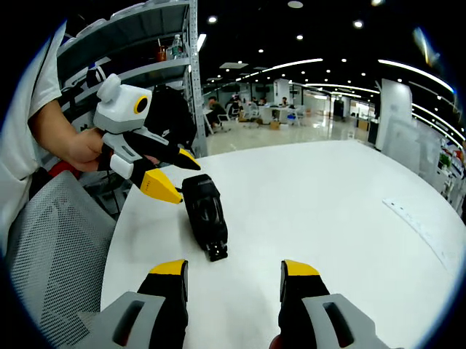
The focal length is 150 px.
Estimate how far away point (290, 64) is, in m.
3.990
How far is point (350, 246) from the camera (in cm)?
17.6
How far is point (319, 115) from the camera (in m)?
4.764
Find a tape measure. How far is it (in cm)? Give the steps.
Position in the image: (204, 211)
Edge pixels: (194, 175), (221, 259)
Size in pixels = sqrt((221 - 194)^2 + (259 - 175)^2) = 88 px
Real size: about 12.7 cm
Depth = focal length * real size / size in pixels = 150 * 12.7 / 88 = 21.6 cm
